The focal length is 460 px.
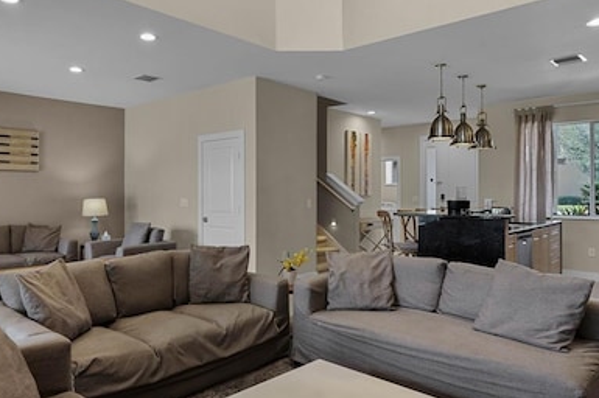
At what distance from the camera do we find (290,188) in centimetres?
644

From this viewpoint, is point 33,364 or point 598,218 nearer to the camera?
point 33,364

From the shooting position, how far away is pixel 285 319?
3.68 m

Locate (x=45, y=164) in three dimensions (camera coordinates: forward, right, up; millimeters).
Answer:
(6942, -4041, 557)

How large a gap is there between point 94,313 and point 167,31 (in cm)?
267

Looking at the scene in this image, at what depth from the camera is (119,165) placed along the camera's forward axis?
787 cm

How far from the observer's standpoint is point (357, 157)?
915 centimetres

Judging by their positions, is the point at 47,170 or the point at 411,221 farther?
the point at 411,221

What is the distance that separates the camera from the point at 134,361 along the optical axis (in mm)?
2582

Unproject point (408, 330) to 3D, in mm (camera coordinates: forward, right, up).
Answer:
(3067, 680, -839)

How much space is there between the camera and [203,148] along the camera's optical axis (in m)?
6.53

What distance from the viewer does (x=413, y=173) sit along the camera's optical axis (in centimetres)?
1047

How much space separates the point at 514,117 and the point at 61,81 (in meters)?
7.12

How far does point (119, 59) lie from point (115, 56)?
12cm

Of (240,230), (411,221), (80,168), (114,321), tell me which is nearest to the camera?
(114,321)

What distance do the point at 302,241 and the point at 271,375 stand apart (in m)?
3.45

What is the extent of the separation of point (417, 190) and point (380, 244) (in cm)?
267

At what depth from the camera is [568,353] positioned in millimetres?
2724

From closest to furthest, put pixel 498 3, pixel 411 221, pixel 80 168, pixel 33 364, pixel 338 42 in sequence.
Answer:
pixel 33 364 → pixel 498 3 → pixel 338 42 → pixel 80 168 → pixel 411 221

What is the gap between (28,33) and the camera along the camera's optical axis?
4161mm

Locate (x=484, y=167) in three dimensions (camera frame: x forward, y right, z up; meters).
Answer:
(8.58, 3.23, 0.57)

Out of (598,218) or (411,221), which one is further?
(411,221)

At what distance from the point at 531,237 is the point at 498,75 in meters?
2.07
